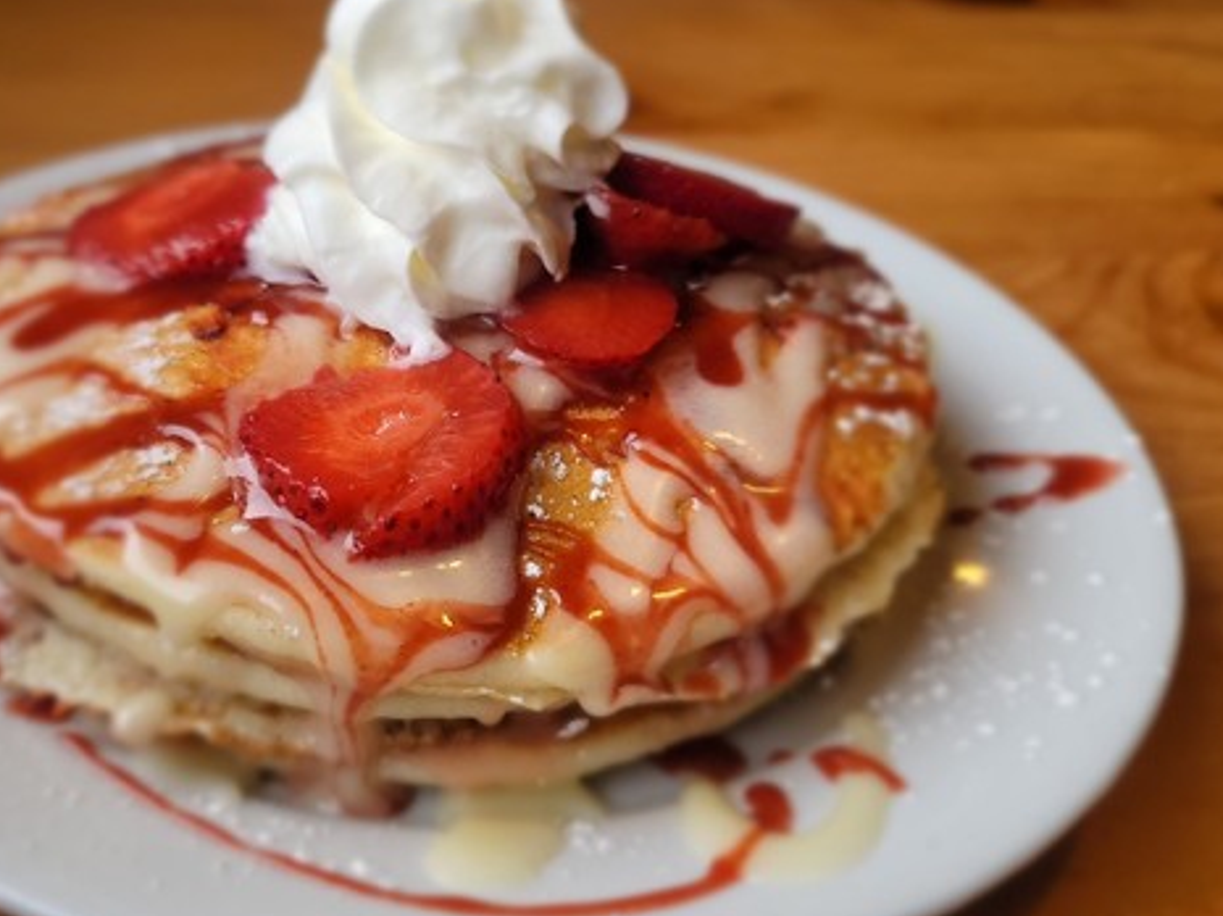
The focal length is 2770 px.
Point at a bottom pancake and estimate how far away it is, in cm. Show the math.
Pixel: (395, 730)
Endpoints: (1, 675), (877, 611)
Size in the image = sqrt((877 - 1)**2 + (675 - 611)**2) = 878 px
Real size ~ 14.8 cm
Depth = focal length * real size / size in the image = 2770 * 14.8 / 878 = 46.7 cm
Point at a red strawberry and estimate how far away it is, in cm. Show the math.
Pixel: (390, 454)
Endpoints: (253, 461), (522, 446)
Size in the image = sqrt((522 - 253)**2 + (461 - 446)**2) = 269 px
Real size ~ 4.4 cm
Depth = focal length * real size / size in the image = 2770 * 4.4 / 269 = 45.3 cm
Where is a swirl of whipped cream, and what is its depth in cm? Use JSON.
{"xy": [437, 135], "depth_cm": 48.3}
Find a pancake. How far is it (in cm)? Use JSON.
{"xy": [432, 643], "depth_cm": 44.3}
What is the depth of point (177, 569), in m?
0.453
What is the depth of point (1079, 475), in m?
0.527
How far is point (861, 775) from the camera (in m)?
0.464
